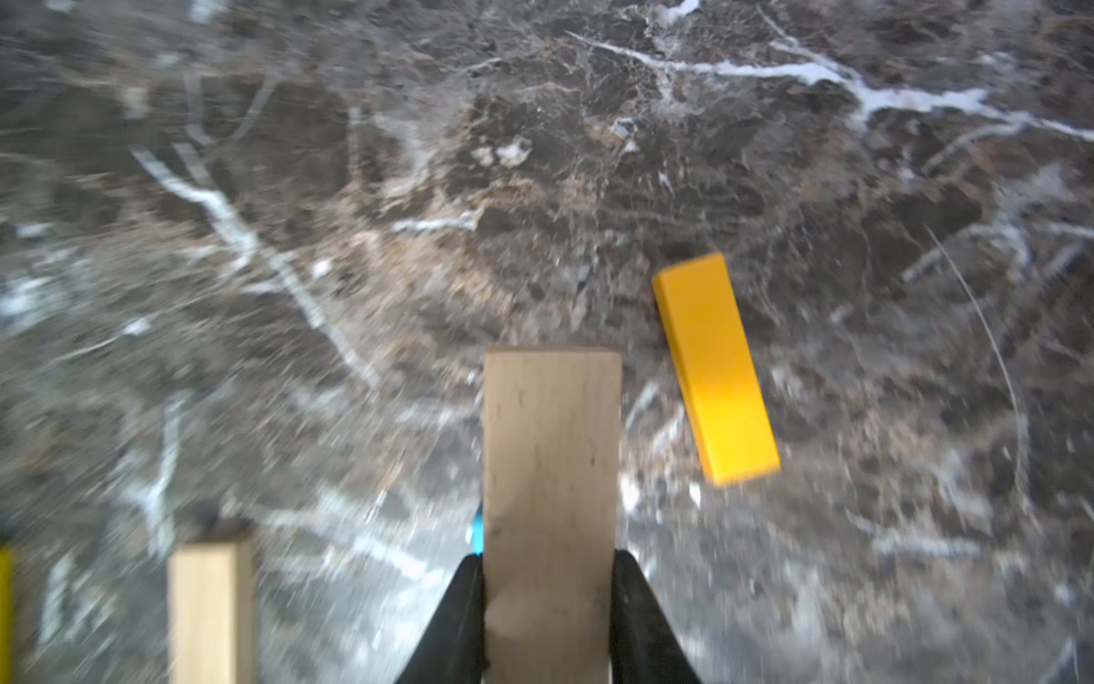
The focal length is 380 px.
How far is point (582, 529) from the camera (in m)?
0.082
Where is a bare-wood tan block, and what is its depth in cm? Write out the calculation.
Position in the image: (548, 390)
Opposite edges: (484, 516), (615, 516)
Size in the image = 615 - 484 = 131 px
Physical size ≈ 2.8 cm
Depth = focal length × physical size / size in the image = 380 × 2.8 / 131 = 8.1 cm
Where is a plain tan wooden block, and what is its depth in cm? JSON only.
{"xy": [211, 571], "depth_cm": 17.7}
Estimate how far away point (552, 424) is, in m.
0.080
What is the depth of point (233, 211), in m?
0.195
